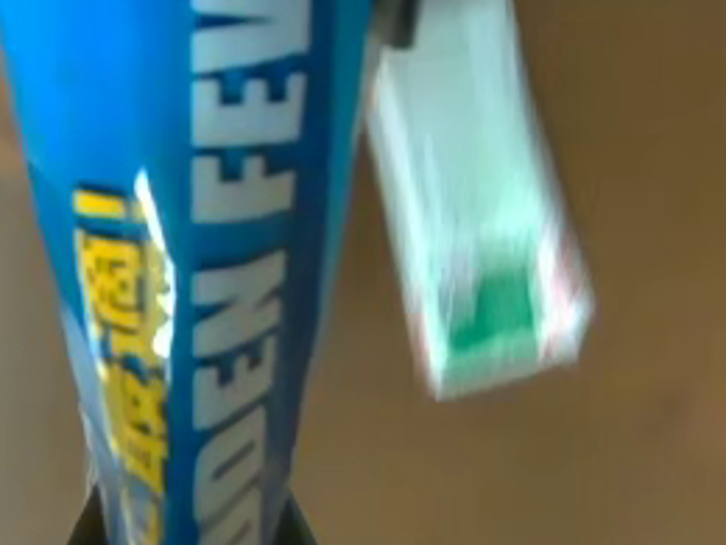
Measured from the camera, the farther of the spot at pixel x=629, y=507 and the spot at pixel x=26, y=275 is the spot at pixel x=629, y=507.
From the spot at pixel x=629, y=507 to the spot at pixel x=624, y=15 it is 18 centimetres.
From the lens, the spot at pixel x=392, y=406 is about 33 centimetres away.
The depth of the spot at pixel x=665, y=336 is 36 centimetres.
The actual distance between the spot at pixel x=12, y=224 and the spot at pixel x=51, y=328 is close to 4 centimetres.
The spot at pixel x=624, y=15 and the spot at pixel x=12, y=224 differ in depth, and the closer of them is the spot at pixel x=12, y=224.
